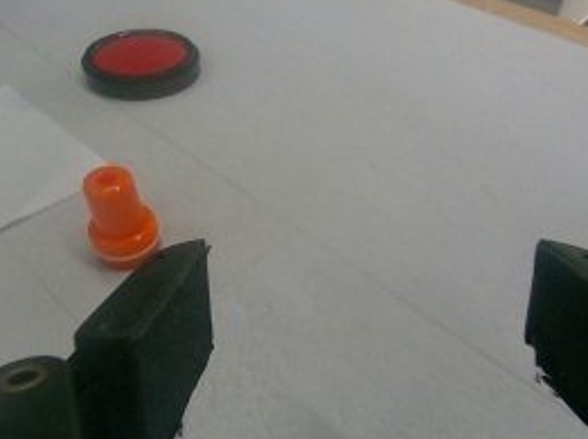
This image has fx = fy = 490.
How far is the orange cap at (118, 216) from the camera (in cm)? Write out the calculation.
Physical size ≈ 2.4 cm
Edge pixels: (88, 232), (141, 205)
Size in pixels = sqrt((141 - 88)^2 + (232 - 205)^2) = 59 px
Distance from the camera = focal length * physical size / size in pixels = 490 * 2.4 / 59 = 19.9 cm
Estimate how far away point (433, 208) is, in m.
0.232
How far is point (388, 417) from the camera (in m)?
0.160
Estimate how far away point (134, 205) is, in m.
0.184
